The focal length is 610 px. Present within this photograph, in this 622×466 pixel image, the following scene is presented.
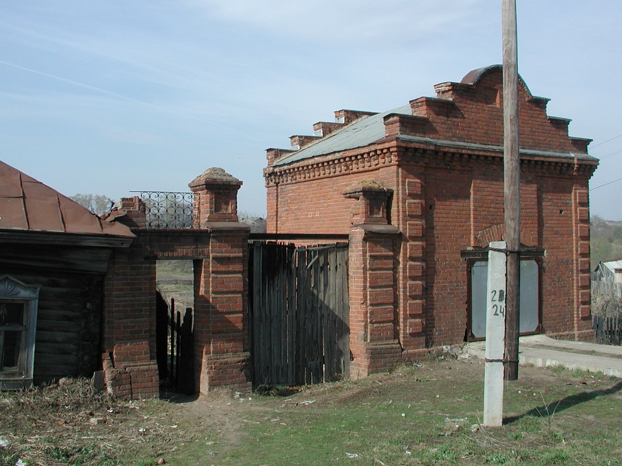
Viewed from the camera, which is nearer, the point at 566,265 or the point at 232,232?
the point at 232,232

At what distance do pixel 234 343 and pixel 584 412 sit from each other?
16.5 ft

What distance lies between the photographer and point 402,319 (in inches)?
443

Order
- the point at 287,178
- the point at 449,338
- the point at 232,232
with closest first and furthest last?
the point at 232,232
the point at 449,338
the point at 287,178

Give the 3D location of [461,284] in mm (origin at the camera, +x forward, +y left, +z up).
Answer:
(12041, -2968, -1010)

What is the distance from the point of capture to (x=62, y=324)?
27.3 feet

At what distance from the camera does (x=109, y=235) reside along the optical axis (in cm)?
812

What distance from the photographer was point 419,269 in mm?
11356

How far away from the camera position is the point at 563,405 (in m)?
8.34

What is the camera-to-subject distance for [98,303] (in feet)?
28.3

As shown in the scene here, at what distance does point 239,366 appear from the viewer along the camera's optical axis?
947 cm

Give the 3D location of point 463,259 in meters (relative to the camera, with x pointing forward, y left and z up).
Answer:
(12.09, -3.01, -0.52)

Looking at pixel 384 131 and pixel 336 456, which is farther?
pixel 384 131

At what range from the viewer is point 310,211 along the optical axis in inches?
533

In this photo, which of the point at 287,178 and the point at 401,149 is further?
the point at 287,178

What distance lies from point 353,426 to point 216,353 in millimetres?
2635

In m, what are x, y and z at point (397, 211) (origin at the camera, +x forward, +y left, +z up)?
(11.22, -1.59, 0.39)

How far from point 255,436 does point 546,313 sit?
8.38 meters

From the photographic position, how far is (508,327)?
912 cm

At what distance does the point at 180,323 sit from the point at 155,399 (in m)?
1.95

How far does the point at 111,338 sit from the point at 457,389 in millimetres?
5281

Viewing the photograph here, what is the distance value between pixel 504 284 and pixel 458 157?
4.94 metres

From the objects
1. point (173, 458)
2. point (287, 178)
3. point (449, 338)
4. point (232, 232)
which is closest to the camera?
point (173, 458)
